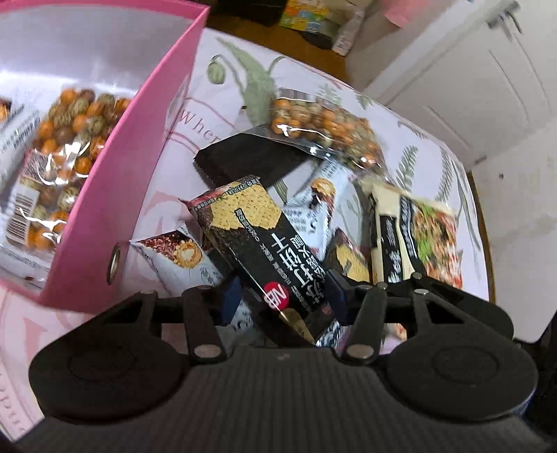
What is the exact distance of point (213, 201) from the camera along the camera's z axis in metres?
0.15

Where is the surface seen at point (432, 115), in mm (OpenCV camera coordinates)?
(816, -540, 1169)

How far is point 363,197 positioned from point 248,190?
0.17 m

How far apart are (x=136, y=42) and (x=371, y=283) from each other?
11.97 inches

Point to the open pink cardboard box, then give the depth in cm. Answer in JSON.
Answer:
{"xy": [115, 194], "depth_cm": 10.2}

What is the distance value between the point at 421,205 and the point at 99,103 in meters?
0.33

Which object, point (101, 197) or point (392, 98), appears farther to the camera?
point (392, 98)

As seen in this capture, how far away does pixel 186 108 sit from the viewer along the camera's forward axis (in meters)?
0.23

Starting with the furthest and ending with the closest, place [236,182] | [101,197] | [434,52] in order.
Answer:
[434,52] → [236,182] → [101,197]

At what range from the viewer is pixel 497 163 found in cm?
123.8

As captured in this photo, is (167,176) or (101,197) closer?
(101,197)

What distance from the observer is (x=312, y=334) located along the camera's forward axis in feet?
0.44

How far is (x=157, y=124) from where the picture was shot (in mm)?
143

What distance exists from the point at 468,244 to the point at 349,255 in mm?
290

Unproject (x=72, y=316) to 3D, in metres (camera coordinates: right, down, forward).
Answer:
(-0.143, 0.070, 0.125)

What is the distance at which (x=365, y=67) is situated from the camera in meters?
1.18

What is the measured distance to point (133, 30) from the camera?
0.485 ft

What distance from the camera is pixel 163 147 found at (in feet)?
0.67
